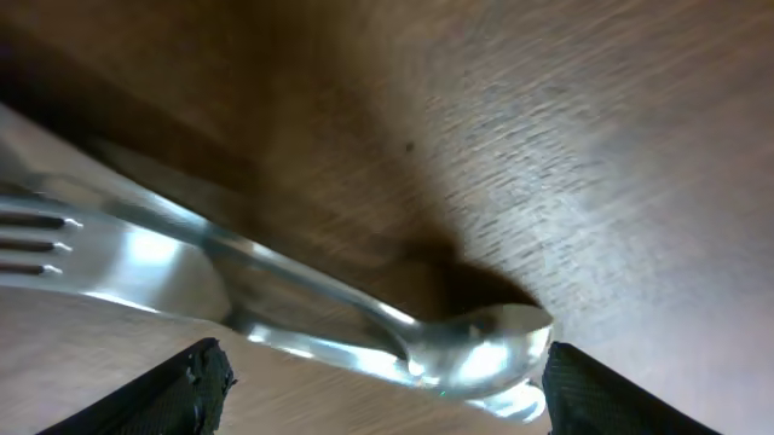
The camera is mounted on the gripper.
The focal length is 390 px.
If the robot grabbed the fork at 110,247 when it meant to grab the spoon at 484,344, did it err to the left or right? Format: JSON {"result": "left"}
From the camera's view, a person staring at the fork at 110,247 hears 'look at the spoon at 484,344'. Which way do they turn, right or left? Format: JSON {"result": "right"}
